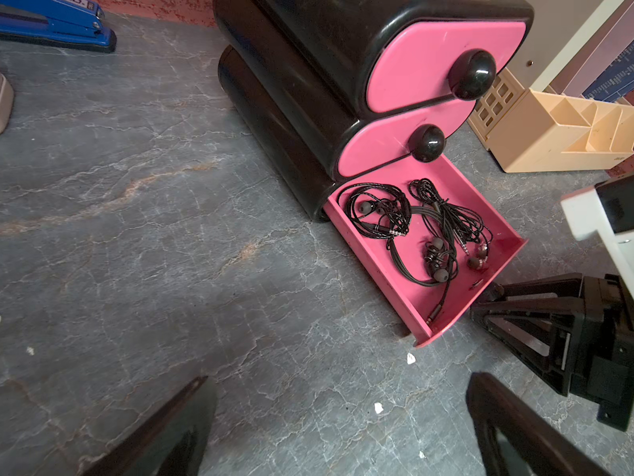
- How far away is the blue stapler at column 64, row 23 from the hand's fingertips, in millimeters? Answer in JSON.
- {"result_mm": 431}
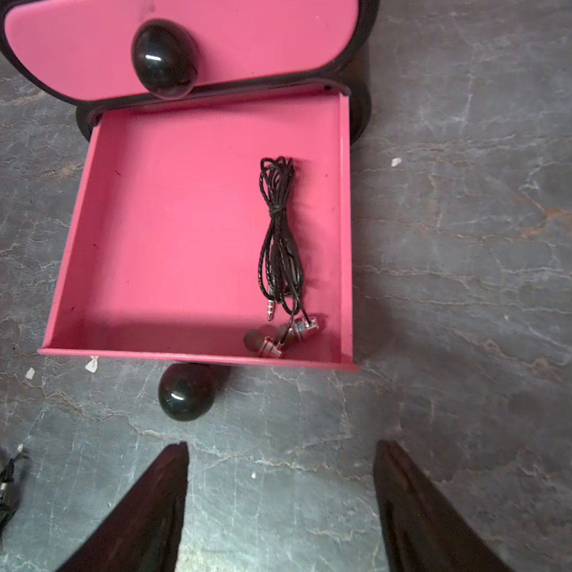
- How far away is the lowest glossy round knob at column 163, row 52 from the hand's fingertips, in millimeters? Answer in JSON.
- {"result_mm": 162}
